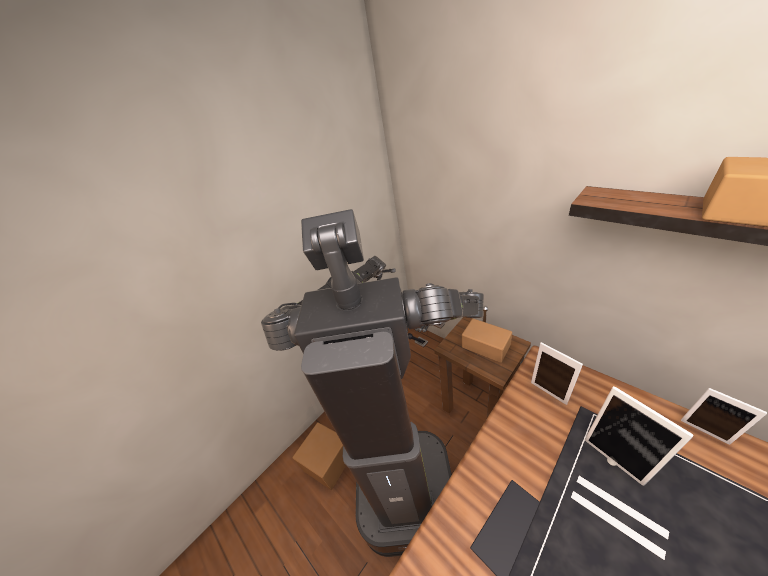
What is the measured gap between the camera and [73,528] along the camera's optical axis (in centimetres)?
109.6

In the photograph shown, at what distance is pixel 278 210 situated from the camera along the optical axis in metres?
1.29

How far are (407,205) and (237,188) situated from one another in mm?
951

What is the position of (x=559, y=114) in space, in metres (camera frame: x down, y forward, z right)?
(-0.608, 1.035, 0.615)

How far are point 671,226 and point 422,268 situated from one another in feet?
4.25

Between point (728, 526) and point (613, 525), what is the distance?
10.28 inches

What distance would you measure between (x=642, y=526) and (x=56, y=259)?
5.723ft

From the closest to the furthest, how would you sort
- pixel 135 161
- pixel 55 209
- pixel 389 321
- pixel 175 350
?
pixel 389 321 < pixel 55 209 < pixel 135 161 < pixel 175 350

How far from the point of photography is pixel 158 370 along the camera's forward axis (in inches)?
44.79

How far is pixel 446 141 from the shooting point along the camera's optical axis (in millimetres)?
1374

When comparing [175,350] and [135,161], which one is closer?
[135,161]

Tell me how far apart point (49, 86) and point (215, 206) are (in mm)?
464

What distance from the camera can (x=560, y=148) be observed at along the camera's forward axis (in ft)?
3.57

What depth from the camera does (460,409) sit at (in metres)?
1.83

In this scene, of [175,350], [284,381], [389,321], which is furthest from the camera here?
[284,381]

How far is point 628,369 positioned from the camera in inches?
54.90

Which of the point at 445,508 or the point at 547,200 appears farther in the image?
the point at 547,200

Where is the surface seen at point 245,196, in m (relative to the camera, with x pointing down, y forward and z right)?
(-0.362, 1.169, -0.548)

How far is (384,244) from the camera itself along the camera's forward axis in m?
1.88

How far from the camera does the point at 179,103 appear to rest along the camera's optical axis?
934 millimetres

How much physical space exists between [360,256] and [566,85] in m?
0.94

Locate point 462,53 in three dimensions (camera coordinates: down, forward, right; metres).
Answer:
(-0.898, 1.131, 0.301)

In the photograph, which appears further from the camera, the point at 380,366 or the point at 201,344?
the point at 201,344
